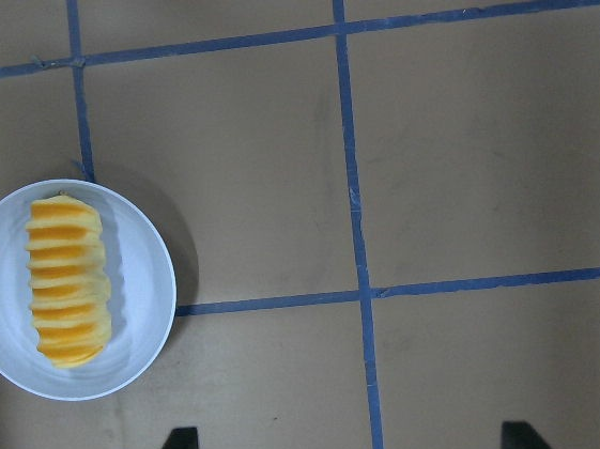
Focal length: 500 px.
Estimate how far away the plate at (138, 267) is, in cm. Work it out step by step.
Physical size: about 20.0 cm
Opposite edges: (71, 180), (71, 400)
Apparent size = 400 - 180 = 220 px
Depth = focal length * physical size / apparent size = 500 * 20.0 / 220 = 45.5 cm
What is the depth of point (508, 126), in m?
0.441
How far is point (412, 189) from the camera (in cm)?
45.0
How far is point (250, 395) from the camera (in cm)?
47.0
